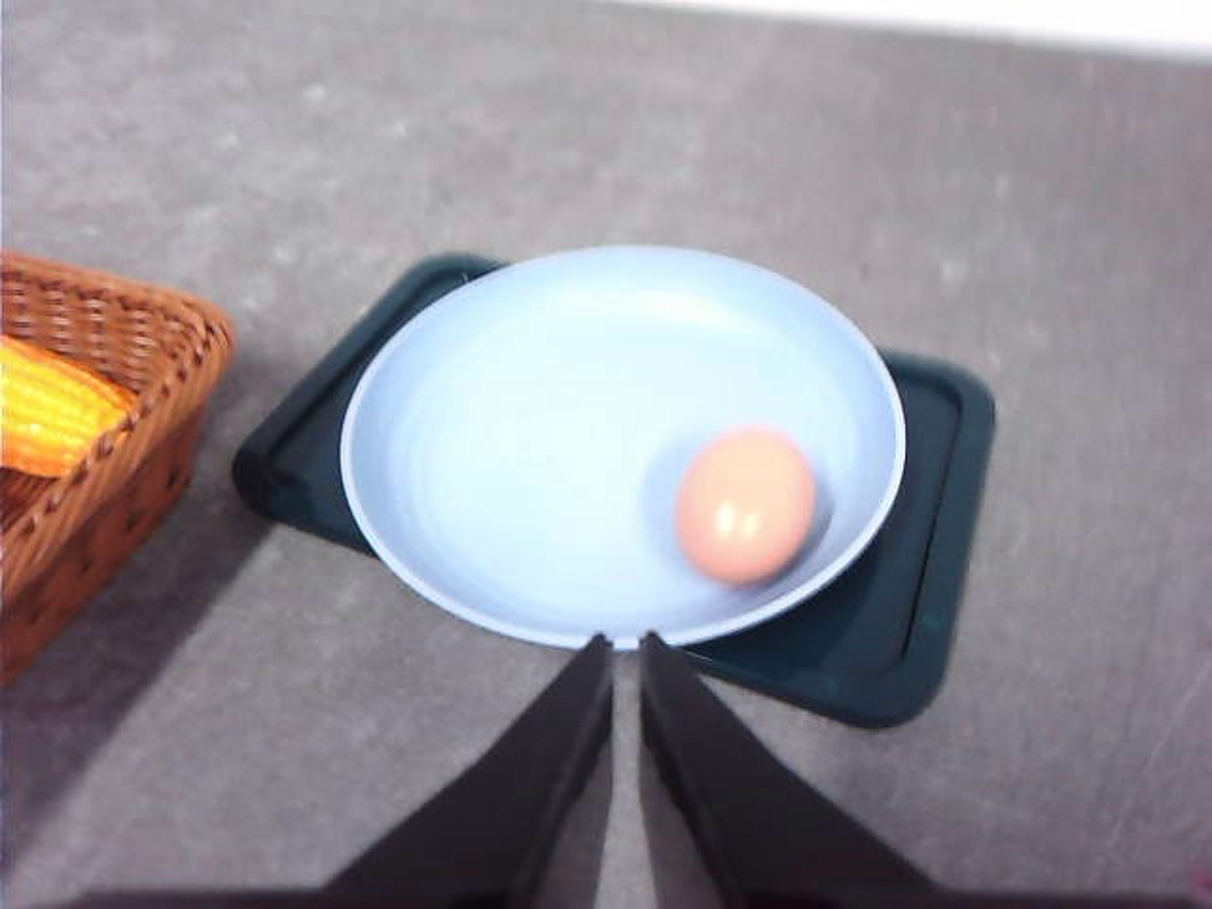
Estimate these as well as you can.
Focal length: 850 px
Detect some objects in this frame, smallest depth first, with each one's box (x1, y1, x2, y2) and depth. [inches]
brown wicker basket: [0, 252, 233, 684]; 9.7 in
orange round object: [676, 428, 816, 585]; 10.4 in
dark green tray: [233, 256, 994, 727]; 10.6 in
yellow corn: [0, 335, 134, 477]; 11.6 in
light blue plate: [341, 246, 905, 650]; 12.9 in

